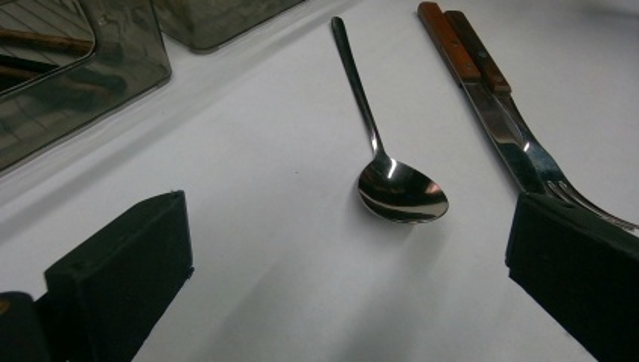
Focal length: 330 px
[request] Pixel 577,252 is less than 2 inches from camera, true? Yes or no?
[reply] No.
[request] Depth to the steel spoon at pixel 400,190, please.
[reply] Approx. 5.6 inches.
[request] Based on this photo, what's the distance between pixel 433,55 and pixel 543,190?
[reply] Approx. 4.9 inches.
[request] From the camera's point of view, which is nearer: pixel 433,55 or pixel 505,190?
[reply] Pixel 505,190.
